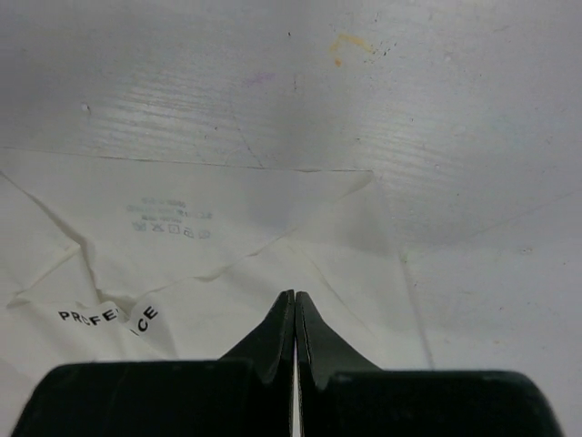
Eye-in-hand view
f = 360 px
1. How far would I have to move to get from the spot at (424, 69) to the spot at (42, 248) in a straight line (mm)? Format: JSON
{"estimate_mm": 204}
2. How far would I have to move to get from the spot at (36, 367) to the spot at (303, 227) in a straight line (mm)? Format: JSON
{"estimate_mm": 231}
3. How far would I have to move to get from the spot at (544, 236) to the spot at (362, 273) in a straight line (mm)? Format: JSON
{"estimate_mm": 85}
4. What's the camera depth reading for the spot at (42, 248) (mm)? Format: JSON
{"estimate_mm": 189}
5. Taking 130 mm as the threshold, is the spot at (362, 273) beyond it from the camera? Format: JSON
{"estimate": true}
